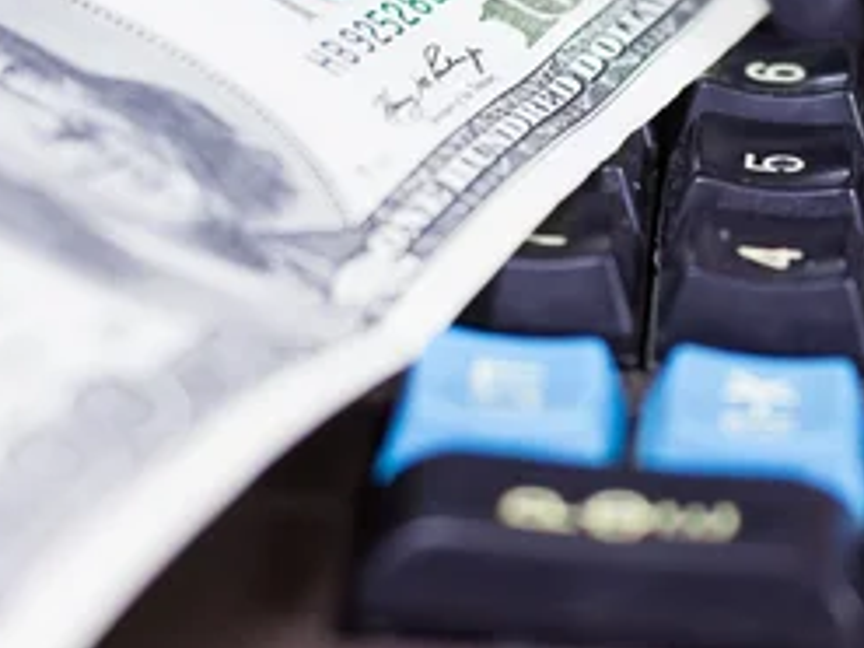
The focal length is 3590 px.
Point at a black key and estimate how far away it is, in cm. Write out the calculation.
Location: (610, 562)
Edge pixels: (362, 544), (855, 576)
Size in the image = sqrt((855 - 362)^2 + (576 - 544)^2) = 494 px
Actual size ≈ 3.7 cm
Depth = focal length * actual size / size in the image = 3590 * 3.7 / 494 = 26.9 cm
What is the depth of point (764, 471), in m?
0.278
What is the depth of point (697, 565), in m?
0.268
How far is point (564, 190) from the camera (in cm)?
30.7
